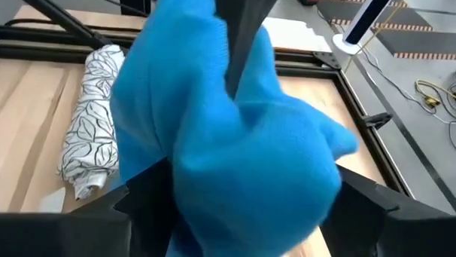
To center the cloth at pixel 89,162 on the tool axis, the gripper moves 0.178 m to the left and 0.103 m down.
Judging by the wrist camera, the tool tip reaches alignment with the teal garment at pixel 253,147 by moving up.
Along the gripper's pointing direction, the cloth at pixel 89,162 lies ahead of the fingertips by 0.178 m.
